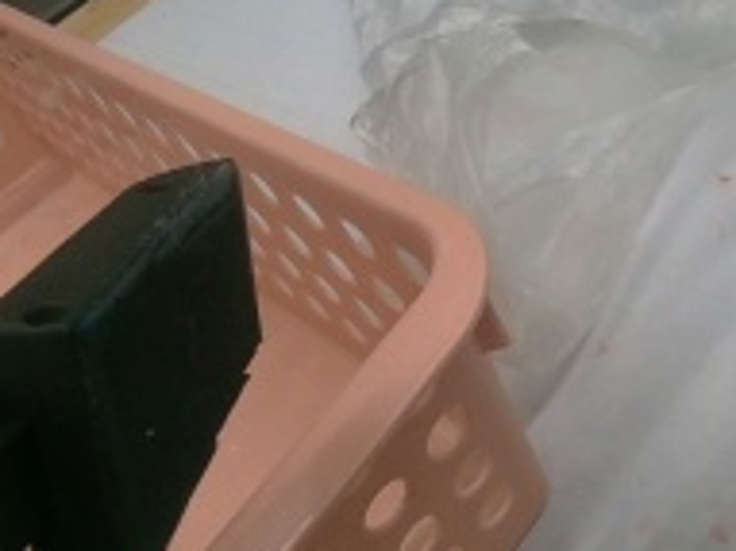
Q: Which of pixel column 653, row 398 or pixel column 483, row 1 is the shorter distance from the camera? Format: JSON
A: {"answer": "pixel column 653, row 398"}
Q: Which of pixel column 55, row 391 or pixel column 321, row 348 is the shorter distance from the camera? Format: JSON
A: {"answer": "pixel column 55, row 391"}
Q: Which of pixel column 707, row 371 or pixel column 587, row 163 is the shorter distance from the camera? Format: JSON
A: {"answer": "pixel column 707, row 371"}
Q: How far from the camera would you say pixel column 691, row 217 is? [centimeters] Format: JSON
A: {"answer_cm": 21}
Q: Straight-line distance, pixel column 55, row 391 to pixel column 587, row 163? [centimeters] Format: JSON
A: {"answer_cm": 19}
